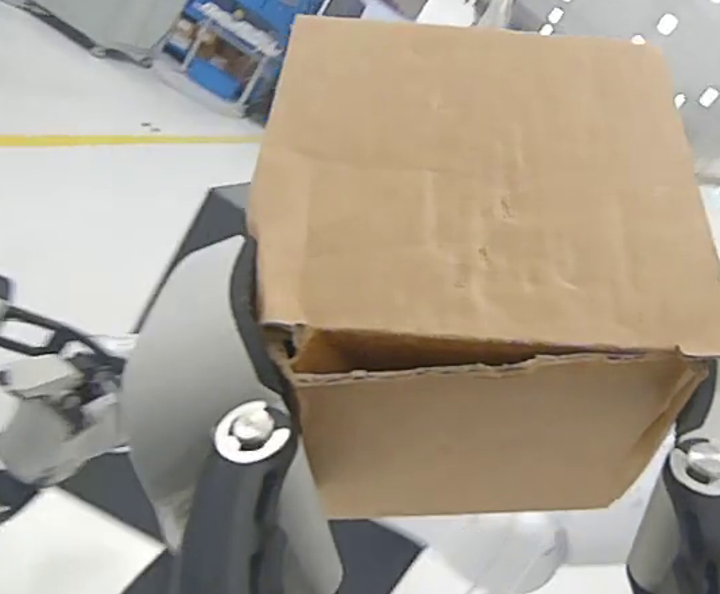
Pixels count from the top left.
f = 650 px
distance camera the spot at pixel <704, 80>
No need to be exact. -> 755 centimetres
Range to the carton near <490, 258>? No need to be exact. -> 11 centimetres
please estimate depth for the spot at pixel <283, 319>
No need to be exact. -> 11 centimetres
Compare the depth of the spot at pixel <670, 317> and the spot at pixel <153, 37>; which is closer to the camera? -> The spot at pixel <670, 317>
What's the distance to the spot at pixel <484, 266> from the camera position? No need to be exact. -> 11 centimetres
